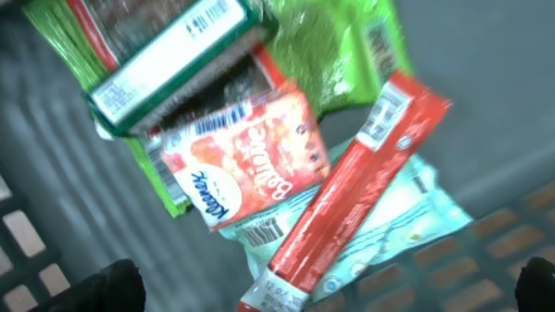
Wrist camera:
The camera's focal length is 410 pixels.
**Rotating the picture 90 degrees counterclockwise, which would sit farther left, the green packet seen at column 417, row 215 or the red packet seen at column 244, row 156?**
The red packet

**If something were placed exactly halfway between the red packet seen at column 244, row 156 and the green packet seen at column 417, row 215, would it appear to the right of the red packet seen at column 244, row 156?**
Yes

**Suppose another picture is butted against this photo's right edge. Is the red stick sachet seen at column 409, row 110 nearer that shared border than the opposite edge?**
Yes

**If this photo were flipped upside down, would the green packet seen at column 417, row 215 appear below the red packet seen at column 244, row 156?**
No

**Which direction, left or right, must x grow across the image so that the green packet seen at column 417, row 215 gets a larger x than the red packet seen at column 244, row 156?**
Right

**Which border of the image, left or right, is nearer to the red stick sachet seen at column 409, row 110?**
Right

